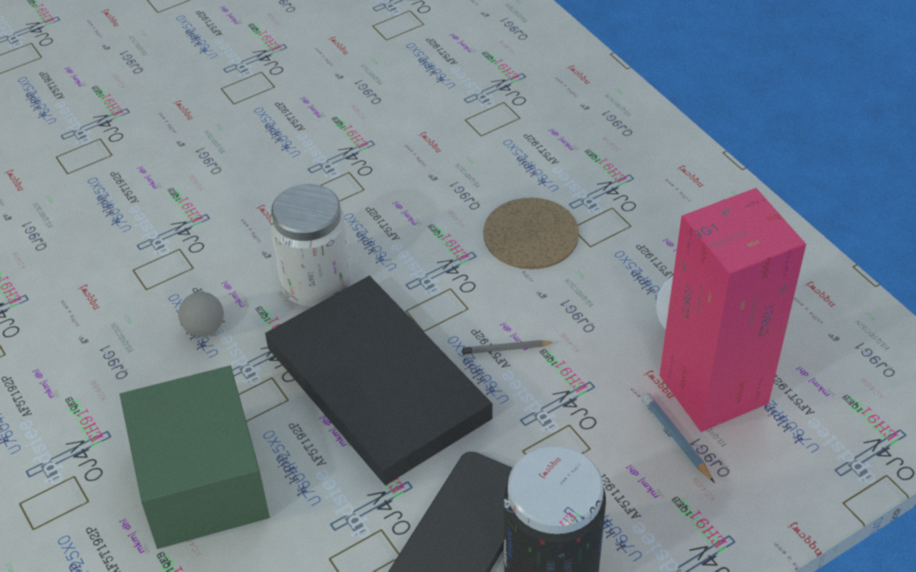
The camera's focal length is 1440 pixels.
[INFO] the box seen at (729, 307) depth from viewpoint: 3.8 feet
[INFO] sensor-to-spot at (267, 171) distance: 5.0 feet
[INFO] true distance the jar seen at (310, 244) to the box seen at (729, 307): 1.3 feet
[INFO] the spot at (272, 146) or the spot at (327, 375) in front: the spot at (327, 375)
